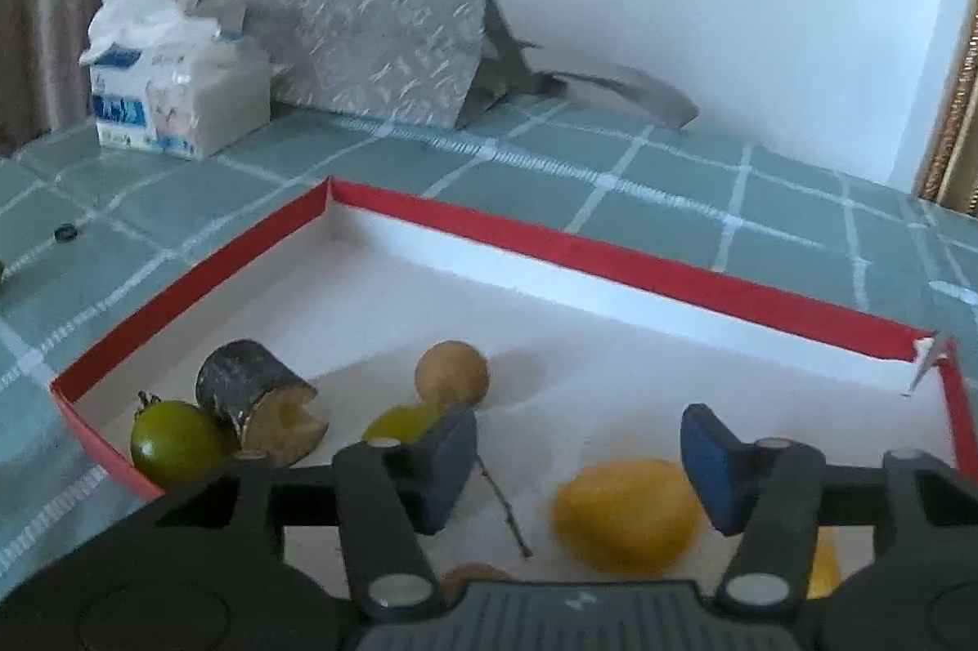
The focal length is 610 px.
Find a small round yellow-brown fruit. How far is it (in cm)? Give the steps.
Position in the image: (454, 370)
Endpoints: (415, 378), (488, 369)
Apparent span = sqrt((488 - 415)**2 + (378 - 369)**2) = 74 px
True span ~ 2.7 cm
Distance from the camera = focal length * true span / apparent span = 610 * 2.7 / 74 = 22.3 cm
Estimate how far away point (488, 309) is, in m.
0.281
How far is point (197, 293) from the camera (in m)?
0.225
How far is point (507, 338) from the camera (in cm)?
26.6
